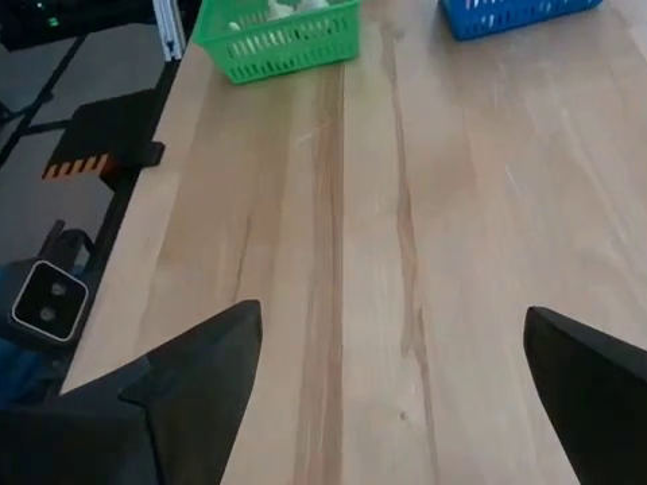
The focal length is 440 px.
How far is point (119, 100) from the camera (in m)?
2.023
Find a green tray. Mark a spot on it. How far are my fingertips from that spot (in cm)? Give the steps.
Where the fingertips would meet: pixel (398, 319), depth ≈ 10.9 cm
Green tray: pixel (275, 47), depth ≈ 38.8 cm
Forward = object depth - fingertip depth = 38.8 - 10.9 = 27.9 cm
Right of the fingertips ≈ -8.2 cm
Down from the fingertips ≈ -19.4 cm
Distance = √(forward² + right² + down²) = √(27.9² + (-8.2)² + (-19.4)²) = 35.0 cm
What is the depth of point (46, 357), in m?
0.290
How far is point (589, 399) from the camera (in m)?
0.081
